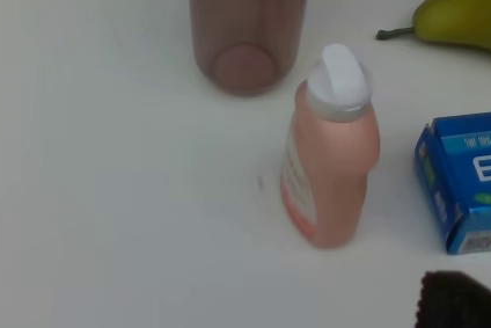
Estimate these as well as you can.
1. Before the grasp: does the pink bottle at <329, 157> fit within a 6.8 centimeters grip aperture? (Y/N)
Y
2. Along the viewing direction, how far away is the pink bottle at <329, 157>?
25.6 centimeters from the camera.
